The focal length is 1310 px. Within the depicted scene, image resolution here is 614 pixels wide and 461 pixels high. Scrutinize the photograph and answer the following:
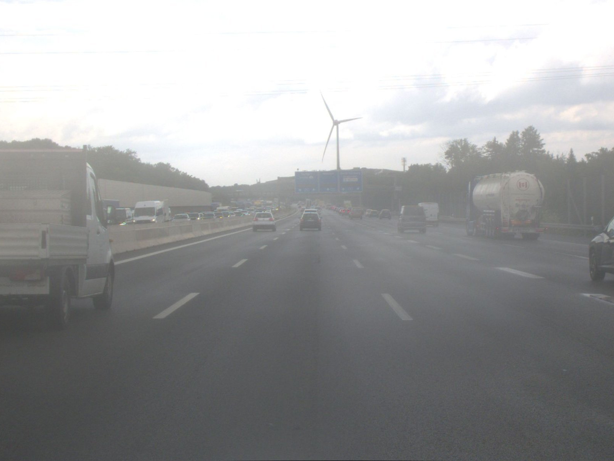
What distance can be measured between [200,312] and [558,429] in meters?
11.1

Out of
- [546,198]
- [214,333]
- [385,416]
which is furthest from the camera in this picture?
[546,198]

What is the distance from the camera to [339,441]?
8780mm

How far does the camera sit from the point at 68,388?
455 inches

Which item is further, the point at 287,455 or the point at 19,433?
the point at 19,433

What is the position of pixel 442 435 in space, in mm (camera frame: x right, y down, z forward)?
(949, 1420, 9198)

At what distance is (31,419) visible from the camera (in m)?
9.84

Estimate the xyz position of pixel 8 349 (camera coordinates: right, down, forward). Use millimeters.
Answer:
(-3187, 1263, 14076)

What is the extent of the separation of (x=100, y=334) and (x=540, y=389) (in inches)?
272

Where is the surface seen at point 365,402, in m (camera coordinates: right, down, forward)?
(0.48, 1.40, 10.74)

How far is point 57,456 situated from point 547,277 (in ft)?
80.6

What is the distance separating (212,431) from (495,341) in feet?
23.4

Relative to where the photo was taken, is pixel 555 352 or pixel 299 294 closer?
pixel 555 352

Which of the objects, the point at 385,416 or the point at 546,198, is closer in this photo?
the point at 385,416

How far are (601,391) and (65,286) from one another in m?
7.53

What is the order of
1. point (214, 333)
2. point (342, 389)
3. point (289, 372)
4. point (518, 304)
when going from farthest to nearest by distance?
1. point (518, 304)
2. point (214, 333)
3. point (289, 372)
4. point (342, 389)

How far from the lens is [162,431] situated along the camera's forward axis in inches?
371

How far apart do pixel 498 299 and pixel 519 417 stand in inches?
551

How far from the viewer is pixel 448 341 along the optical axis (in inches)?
624

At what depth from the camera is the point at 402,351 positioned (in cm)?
1462

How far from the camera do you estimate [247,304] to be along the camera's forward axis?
22.2 m

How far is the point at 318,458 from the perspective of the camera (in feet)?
26.3

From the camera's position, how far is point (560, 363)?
1354 centimetres
